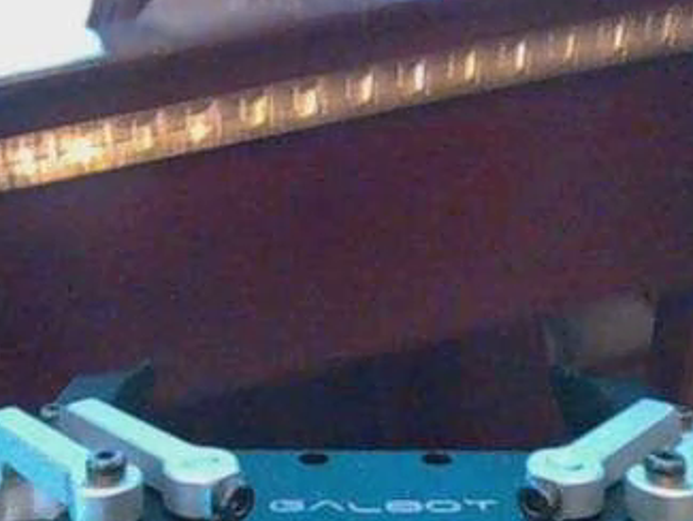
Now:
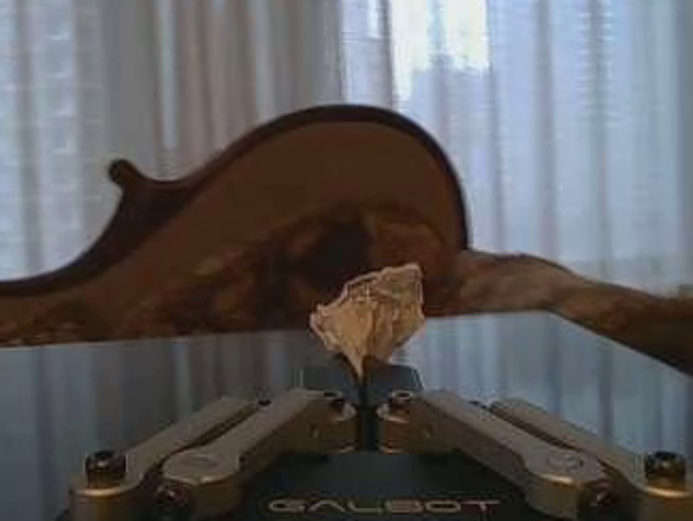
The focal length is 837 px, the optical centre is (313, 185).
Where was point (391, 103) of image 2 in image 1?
out of view
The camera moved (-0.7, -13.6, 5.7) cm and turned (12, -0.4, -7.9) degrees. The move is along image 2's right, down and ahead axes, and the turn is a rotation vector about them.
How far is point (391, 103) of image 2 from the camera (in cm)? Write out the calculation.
Same point in image 1: out of view, so can't triangulate
Estimated depth ≈ 261.0 cm
